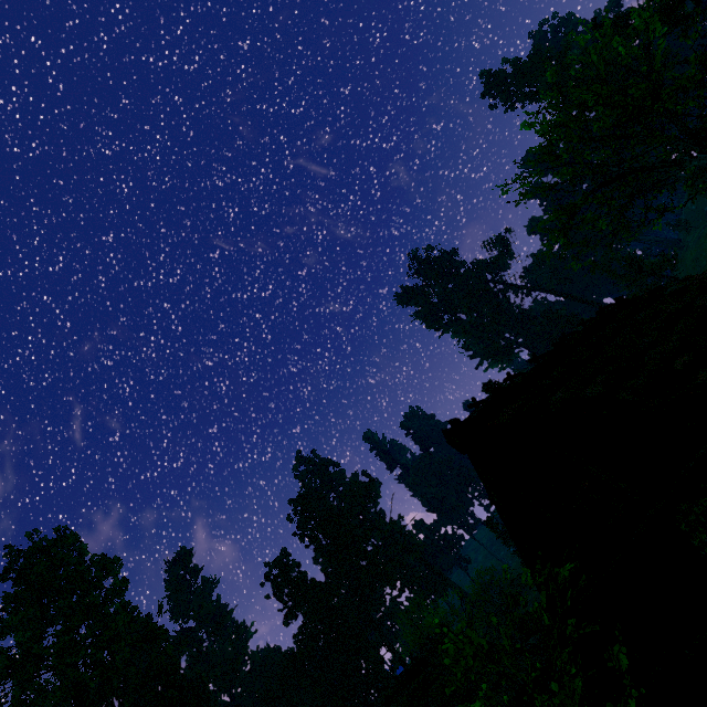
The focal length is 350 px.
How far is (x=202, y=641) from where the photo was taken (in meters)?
76.1

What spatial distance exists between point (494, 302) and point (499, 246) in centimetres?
1187

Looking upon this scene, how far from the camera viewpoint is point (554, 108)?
674 inches

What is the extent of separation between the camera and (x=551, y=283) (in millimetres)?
70688

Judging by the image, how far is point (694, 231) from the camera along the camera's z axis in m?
74.6

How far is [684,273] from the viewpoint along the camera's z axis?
6656 centimetres

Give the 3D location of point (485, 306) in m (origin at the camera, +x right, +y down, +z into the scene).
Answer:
(29.27, -10.41, 78.38)

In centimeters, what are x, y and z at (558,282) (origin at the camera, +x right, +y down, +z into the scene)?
(3877, -1348, 6688)

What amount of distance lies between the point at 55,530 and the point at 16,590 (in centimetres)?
1025

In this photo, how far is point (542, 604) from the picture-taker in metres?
7.23

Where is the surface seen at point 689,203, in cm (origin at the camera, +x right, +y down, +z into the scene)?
(7387, -3287, 7762)

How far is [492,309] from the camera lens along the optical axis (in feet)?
259

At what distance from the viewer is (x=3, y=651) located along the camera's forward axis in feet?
127

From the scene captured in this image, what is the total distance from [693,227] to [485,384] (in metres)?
61.0

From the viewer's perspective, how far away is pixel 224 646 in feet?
232
